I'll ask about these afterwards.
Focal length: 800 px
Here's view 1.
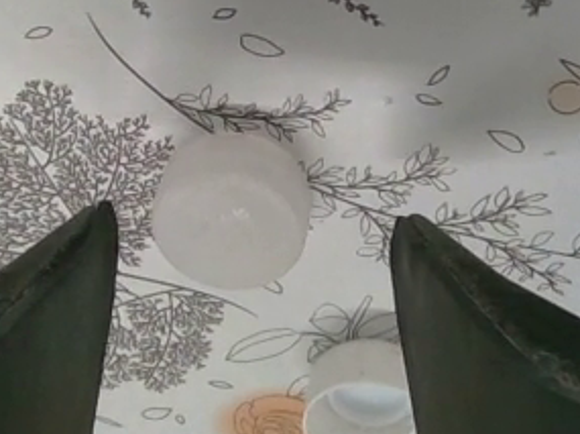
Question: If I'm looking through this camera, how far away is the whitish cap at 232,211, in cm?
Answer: 15.6 centimeters

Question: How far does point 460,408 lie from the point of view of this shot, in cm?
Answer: 10.1 centimeters

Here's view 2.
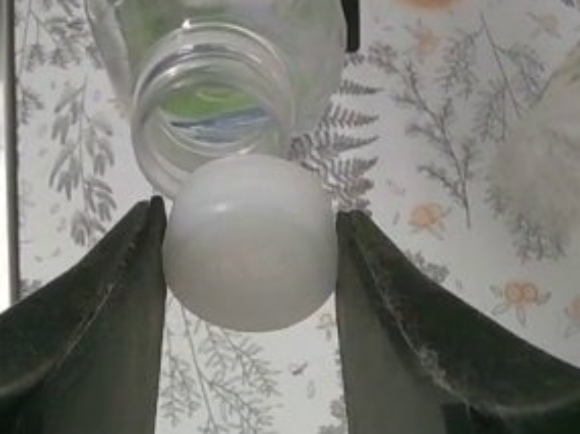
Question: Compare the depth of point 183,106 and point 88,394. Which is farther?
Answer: Point 183,106

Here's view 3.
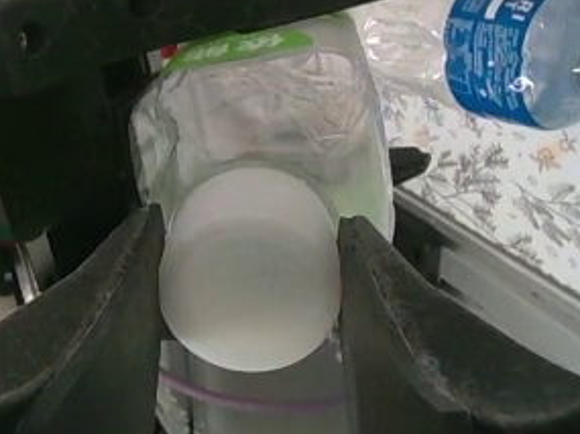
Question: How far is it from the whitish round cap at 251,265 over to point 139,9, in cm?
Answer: 9.5 centimeters

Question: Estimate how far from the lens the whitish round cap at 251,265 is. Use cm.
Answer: 13.9 centimeters

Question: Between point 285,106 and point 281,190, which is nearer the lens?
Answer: Point 281,190

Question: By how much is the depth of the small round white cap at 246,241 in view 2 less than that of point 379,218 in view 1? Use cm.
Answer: 3.4 centimeters

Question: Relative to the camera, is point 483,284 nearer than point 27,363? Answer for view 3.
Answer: No

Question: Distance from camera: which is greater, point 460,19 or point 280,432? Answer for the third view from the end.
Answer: Point 280,432

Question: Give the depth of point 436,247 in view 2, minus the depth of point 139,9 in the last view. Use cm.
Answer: 23.0 centimeters

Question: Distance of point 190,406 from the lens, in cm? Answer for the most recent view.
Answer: 104.9 centimeters

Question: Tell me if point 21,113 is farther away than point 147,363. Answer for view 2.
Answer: Yes

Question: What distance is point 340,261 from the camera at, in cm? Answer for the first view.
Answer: 18.0 centimeters

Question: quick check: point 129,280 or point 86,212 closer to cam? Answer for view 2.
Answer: Point 129,280

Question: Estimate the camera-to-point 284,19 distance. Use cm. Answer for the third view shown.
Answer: 21.4 centimeters

